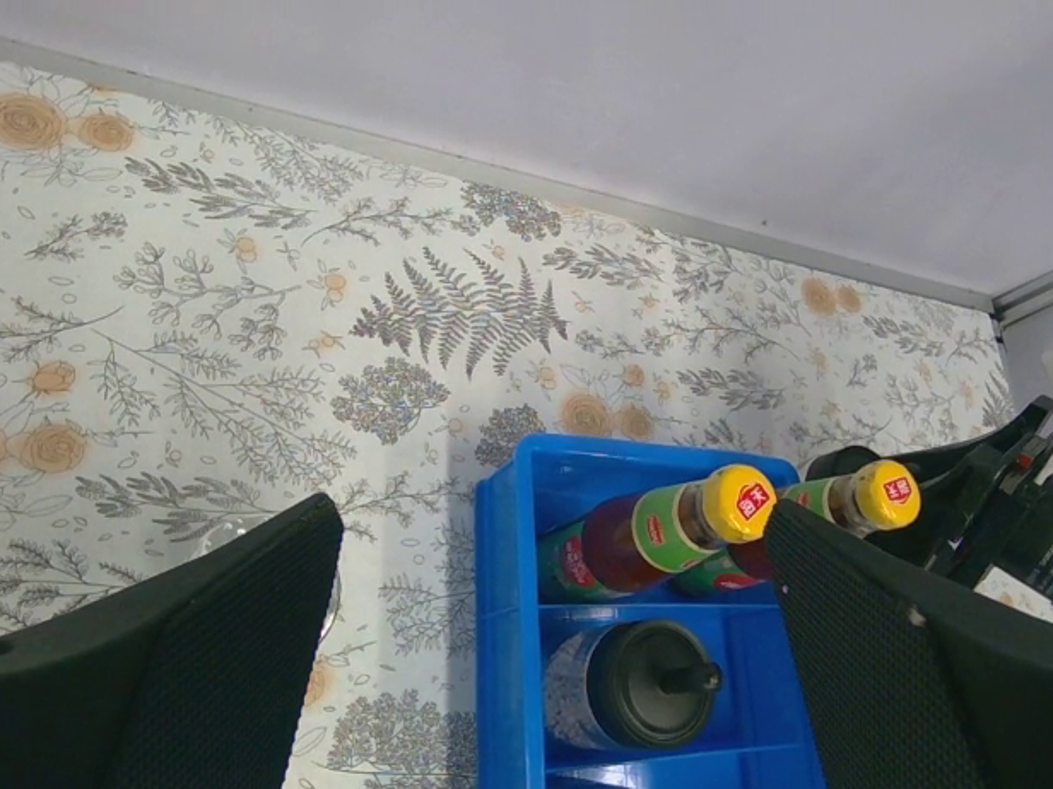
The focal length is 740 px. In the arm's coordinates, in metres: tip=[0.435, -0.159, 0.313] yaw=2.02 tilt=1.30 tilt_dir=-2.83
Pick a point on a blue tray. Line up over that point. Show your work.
Blue tray: at (766, 742)
Where the gripper would land: (317, 645)
Error right in the picture ≈ 0.275 m
Error up in the picture ≈ -0.051 m
Picture right, in the arm's axes = (cos(yaw), sin(yaw)) = (cos(2.02), sin(2.02)) = (-0.434, 0.901)
Picture up, in the arm's axes = (-sin(yaw), cos(yaw)) = (-0.901, -0.434)
Move = error right * picture right + error up * picture up = 0.275 * (-0.434, 0.901) + (-0.051) * (-0.901, -0.434) = (-0.073, 0.270) m
New position = tip + move = (0.435, -0.159) + (-0.073, 0.270) = (0.362, 0.111) m
Distance to move = sqrt((-0.073)^2 + 0.270^2) = 0.280 m
Lined up to begin with (within 0.02 m)? 0.280 >= 0.02, so no
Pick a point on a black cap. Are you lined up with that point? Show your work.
Black cap: at (655, 678)
Where the gripper would land: (317, 645)
Error right in the picture ≈ 0.142 m
Error up in the picture ≈ -0.019 m
Picture right, in the arm's axes = (cos(yaw), sin(yaw)) = (cos(2.02), sin(2.02)) = (-0.434, 0.901)
Picture up, in the arm's axes = (-sin(yaw), cos(yaw)) = (-0.901, -0.434)
Move = error right * picture right + error up * picture up = 0.142 * (-0.434, 0.901) + (-0.019) * (-0.901, -0.434) = (-0.045, 0.136) m
New position = tip + move = (0.435, -0.159) + (-0.045, 0.136) = (0.390, -0.023) m
Distance to move = sqrt((-0.045)^2 + 0.136^2) = 0.143 m
Lined up (within 0.02 m)? 0.143 >= 0.02, so no
